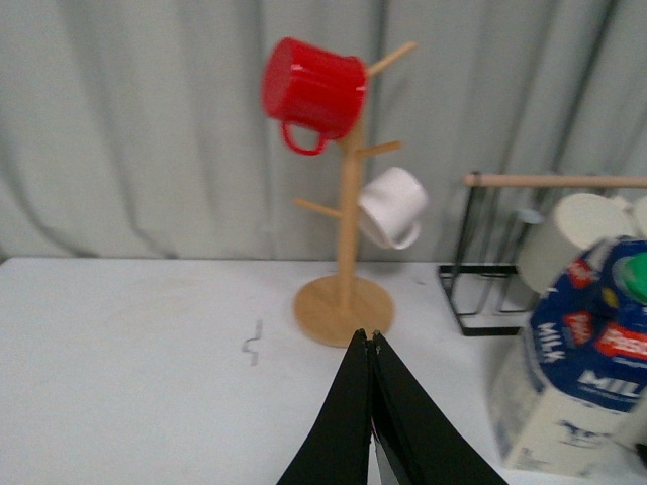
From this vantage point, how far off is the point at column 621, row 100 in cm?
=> Roughly 45.4 centimetres from the viewpoint.
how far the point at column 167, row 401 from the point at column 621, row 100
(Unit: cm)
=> Around 59.1 centimetres.
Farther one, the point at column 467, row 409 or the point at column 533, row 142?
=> The farther one is the point at column 533, row 142.
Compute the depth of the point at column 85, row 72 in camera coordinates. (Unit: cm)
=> About 42.6 centimetres.
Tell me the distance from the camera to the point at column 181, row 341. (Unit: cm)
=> Its depth is about 46.9 centimetres.
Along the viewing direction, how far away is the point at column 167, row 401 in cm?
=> Close to 40.0 centimetres.
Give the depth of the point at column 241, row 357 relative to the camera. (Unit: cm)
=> Approximately 45.1 centimetres.
